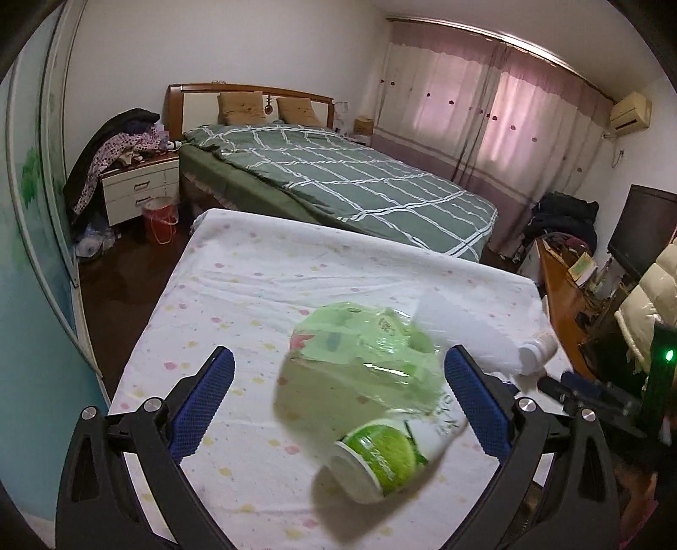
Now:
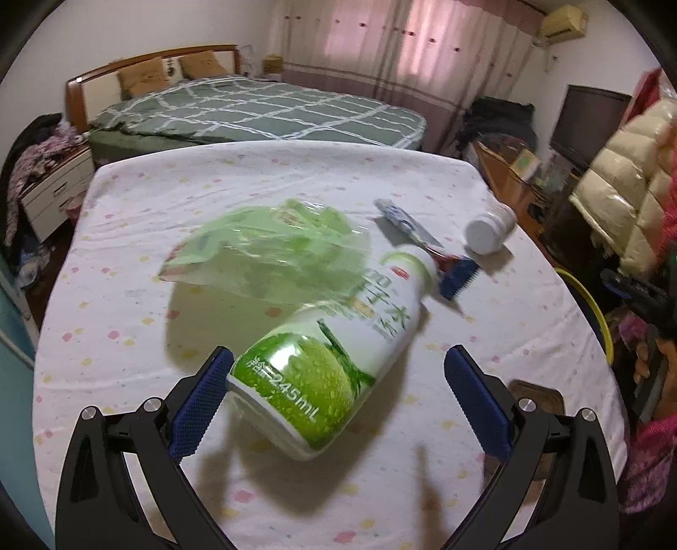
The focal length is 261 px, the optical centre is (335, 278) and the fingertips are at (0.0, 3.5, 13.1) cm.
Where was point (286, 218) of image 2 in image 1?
[383, 325]
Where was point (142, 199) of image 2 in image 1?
[251, 259]
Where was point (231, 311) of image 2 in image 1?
[330, 391]
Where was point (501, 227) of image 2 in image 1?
[543, 354]
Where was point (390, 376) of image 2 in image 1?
[433, 461]
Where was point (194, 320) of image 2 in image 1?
[299, 390]
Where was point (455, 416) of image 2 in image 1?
[469, 496]
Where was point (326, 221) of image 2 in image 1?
[411, 333]
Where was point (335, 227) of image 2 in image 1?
[423, 343]
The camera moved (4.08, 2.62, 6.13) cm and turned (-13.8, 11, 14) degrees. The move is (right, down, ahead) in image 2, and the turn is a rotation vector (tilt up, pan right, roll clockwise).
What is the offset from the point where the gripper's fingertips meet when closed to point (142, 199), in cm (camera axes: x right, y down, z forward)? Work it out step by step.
Match in image 1: (251, 259)
Lens distortion: too large to triangulate
Depth by eye ≈ 21.9 cm
Right of the camera ≈ -21.3 cm
Down from the camera ≈ -8.8 cm
Offset = (right, down, depth) - fingertips = (-21.3, -8.8, 21.9) - (0.0, 3.5, 13.1) = (-21.3, -12.3, 8.8) cm
Would the fingertips close on that exact spot? no
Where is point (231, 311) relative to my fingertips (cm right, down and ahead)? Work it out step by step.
Match in image 1: (330, 391)
Lens distortion: too large to triangulate
Depth by eye ≈ 16.4 cm
Right of the camera ≈ -7.0 cm
Down from the camera ≈ 2.2 cm
Offset = (right, down, depth) - fingertips = (-7.0, 2.2, 16.4) - (0.0, 3.5, 13.1) = (-7.0, -1.3, 3.3) cm
Would the fingertips close on that exact spot? no
